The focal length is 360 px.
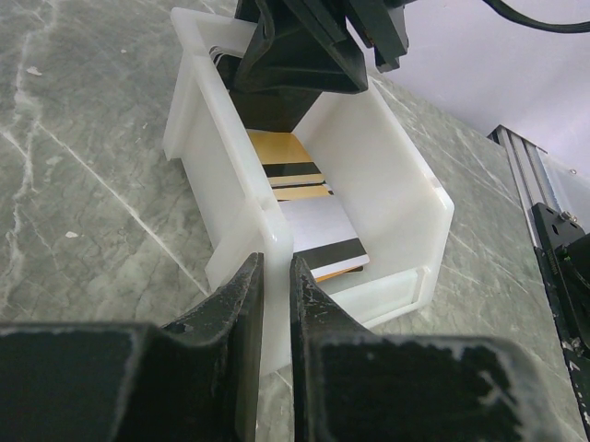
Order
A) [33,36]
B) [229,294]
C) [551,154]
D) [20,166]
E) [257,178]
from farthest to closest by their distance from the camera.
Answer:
[551,154] > [33,36] > [20,166] > [257,178] > [229,294]

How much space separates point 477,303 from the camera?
282 millimetres

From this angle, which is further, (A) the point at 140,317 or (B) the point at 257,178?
(A) the point at 140,317

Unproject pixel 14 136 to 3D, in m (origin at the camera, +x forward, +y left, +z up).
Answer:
(0.208, 0.163, 0.051)

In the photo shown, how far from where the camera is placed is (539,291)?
32.8cm

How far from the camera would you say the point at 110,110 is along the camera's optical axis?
9.95 inches

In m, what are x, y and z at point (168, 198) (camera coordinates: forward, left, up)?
(0.226, 0.079, 0.016)

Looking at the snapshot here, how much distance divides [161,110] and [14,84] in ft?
0.299

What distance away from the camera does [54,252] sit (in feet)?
0.581

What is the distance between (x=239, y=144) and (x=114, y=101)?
0.158 meters

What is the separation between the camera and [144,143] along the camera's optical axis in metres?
0.246

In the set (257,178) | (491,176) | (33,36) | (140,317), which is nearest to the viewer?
(257,178)

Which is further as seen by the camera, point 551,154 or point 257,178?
point 551,154

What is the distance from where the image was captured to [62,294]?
0.547ft

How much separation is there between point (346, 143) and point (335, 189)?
0.033 meters

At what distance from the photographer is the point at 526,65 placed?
19.88 inches

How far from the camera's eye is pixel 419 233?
0.682 feet

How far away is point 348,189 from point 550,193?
0.390 metres

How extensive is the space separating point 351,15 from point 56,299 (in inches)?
7.18

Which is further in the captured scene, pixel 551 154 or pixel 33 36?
pixel 551 154

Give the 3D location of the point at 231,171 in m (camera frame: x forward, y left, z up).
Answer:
(0.174, 0.030, 0.025)

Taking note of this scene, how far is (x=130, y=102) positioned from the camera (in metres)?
0.265

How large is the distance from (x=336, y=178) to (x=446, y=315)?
0.418 ft
